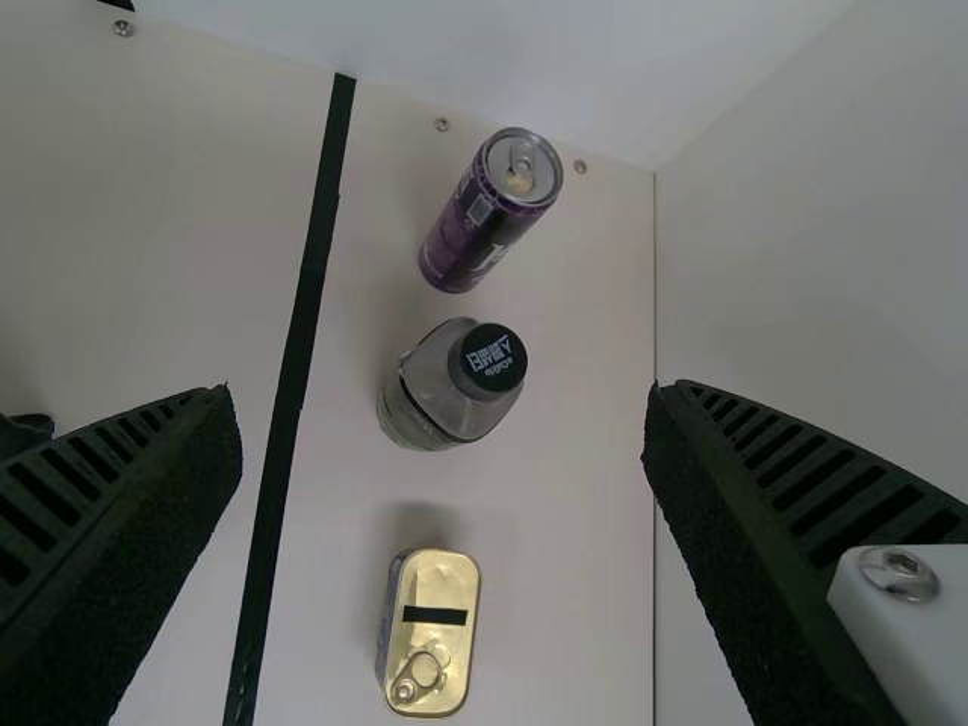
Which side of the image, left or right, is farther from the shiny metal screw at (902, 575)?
left
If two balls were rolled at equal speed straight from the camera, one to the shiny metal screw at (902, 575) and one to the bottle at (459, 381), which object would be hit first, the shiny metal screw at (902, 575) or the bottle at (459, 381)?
the shiny metal screw
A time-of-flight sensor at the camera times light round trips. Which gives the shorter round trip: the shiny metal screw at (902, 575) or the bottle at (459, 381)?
the shiny metal screw
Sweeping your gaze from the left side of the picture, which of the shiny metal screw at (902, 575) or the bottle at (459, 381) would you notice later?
the shiny metal screw
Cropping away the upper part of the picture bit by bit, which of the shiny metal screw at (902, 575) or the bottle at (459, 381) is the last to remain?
the shiny metal screw
